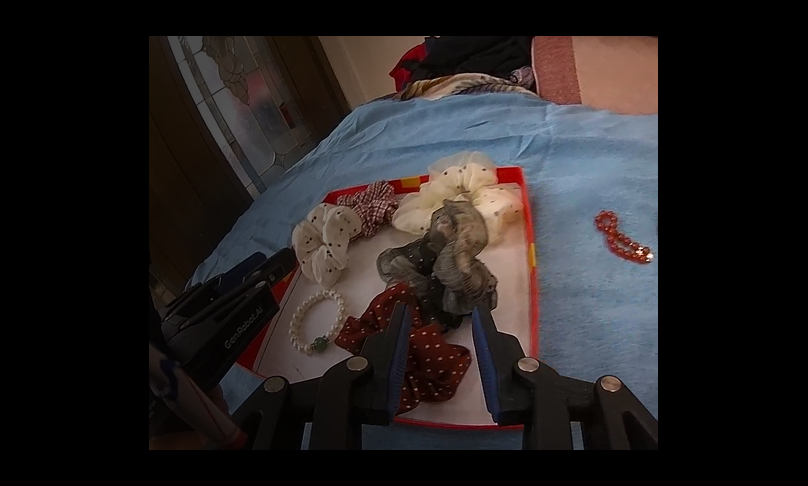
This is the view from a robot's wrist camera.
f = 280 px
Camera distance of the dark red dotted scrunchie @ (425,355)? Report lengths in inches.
6.2 inches
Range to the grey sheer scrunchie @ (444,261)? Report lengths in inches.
7.0 inches
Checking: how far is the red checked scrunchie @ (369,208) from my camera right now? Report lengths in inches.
12.1 inches
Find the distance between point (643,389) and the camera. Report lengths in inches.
4.2 inches
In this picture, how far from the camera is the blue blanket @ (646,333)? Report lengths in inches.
5.2 inches
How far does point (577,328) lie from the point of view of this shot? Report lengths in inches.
6.5 inches
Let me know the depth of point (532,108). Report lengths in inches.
18.3 inches
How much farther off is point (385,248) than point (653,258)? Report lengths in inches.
5.1 inches
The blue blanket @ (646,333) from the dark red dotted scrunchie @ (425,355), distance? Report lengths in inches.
6.3 inches
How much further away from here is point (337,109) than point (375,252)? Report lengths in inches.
32.1 inches
